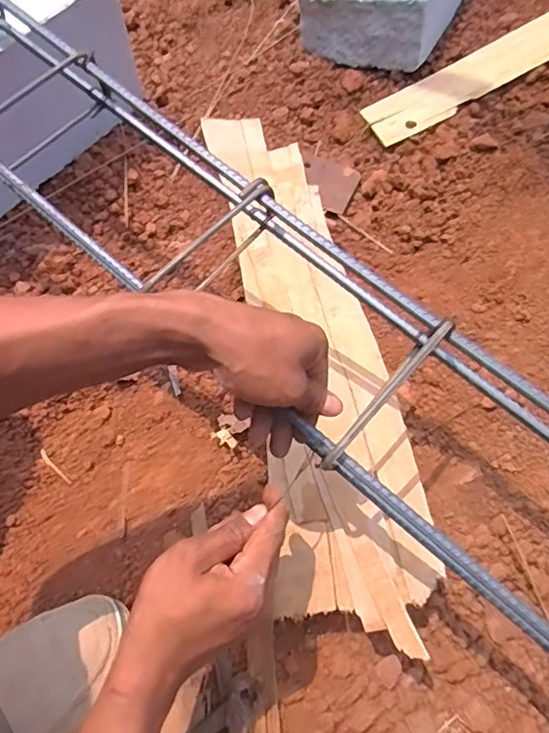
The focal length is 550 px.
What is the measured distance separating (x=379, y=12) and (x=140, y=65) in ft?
1.226

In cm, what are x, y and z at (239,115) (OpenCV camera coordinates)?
(-5.3, -38.1, 81.4)

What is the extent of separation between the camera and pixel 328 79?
0.818 metres

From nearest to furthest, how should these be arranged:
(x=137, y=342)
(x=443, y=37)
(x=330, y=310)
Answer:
(x=137, y=342) → (x=330, y=310) → (x=443, y=37)

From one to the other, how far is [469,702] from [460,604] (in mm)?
79

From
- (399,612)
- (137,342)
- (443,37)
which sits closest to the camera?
(137,342)

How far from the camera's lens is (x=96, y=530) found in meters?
0.581

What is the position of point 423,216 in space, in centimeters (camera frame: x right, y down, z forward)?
(19.3, -19.6, 70.1)

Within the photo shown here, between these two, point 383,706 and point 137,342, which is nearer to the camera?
point 137,342

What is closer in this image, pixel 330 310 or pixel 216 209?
pixel 330 310

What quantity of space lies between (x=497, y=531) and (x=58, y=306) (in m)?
0.445

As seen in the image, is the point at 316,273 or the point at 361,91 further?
the point at 361,91

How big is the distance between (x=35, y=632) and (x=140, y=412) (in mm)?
233

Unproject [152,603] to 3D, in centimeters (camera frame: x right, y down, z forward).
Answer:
(-7.7, 15.0, 36.4)

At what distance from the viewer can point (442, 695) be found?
1.666 feet

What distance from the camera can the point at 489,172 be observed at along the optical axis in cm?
69.0

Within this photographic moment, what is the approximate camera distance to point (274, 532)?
39.0 centimetres

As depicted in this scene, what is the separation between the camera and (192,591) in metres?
0.360

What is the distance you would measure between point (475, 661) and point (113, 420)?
0.441 metres

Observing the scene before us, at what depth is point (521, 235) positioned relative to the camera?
0.660m

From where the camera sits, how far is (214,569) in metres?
0.378

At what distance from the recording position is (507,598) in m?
0.375

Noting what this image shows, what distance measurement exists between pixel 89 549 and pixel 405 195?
574 mm
